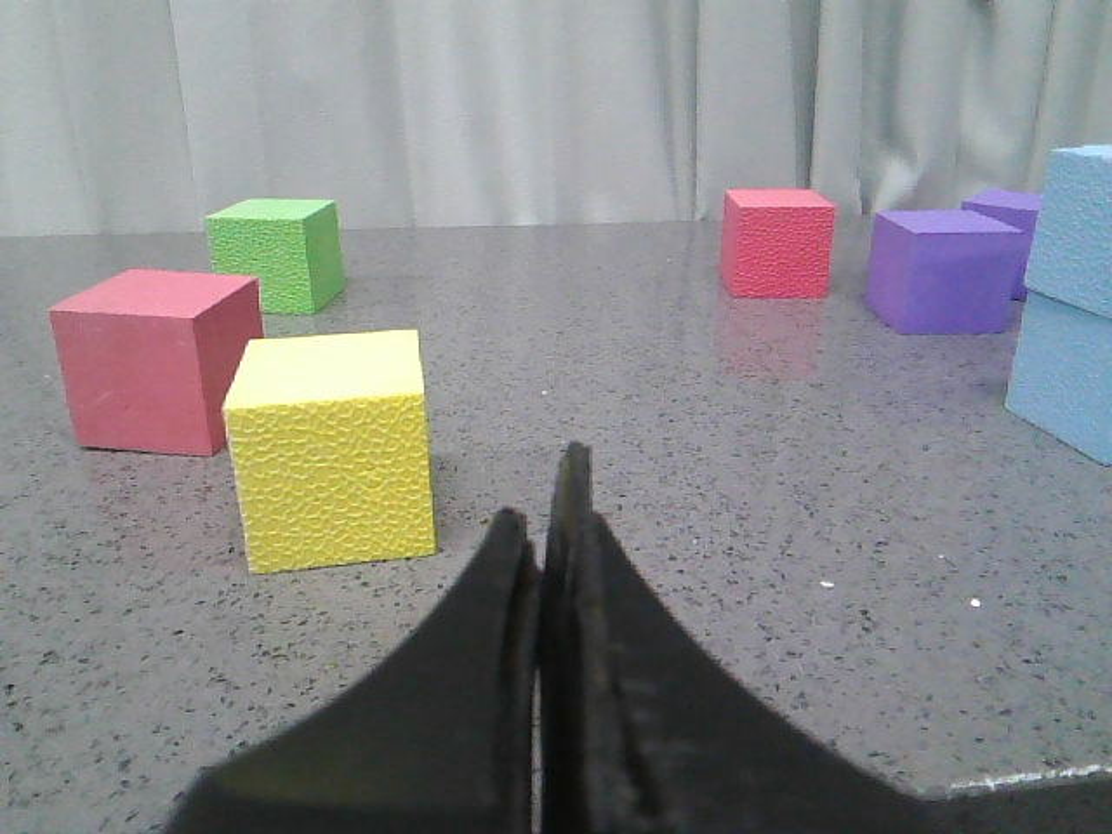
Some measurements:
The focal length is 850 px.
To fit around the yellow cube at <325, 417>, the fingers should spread six centimetres.
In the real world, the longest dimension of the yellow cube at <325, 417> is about eight centimetres.
